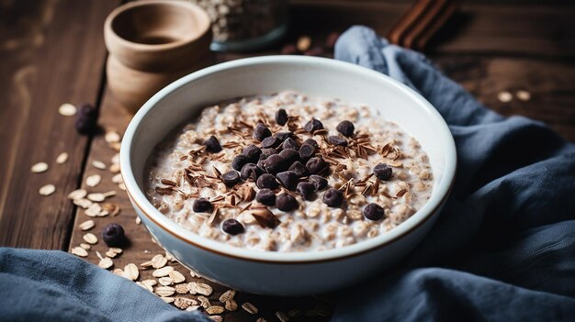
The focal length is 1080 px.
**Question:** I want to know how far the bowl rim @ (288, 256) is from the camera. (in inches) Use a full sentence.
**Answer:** From where the picture was taken, the bowl rim @ (288, 256) is about 18.8 in away.

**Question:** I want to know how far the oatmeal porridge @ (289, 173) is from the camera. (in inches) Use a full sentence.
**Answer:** From where the picture was taken, the oatmeal porridge @ (289, 173) is about 20.7 in away.

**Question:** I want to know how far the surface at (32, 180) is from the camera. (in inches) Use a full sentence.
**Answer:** From where the picture was taken, the surface at (32, 180) is about 24.3 in away.

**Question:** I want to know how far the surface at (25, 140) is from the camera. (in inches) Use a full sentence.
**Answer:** From where the picture was taken, the surface at (25, 140) is about 25.6 in away.

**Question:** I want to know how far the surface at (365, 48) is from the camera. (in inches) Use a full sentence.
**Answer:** From where the picture was taken, the surface at (365, 48) is about 25.4 in away.

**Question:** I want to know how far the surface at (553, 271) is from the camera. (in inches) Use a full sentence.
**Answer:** From where the picture was taken, the surface at (553, 271) is about 21.0 in away.

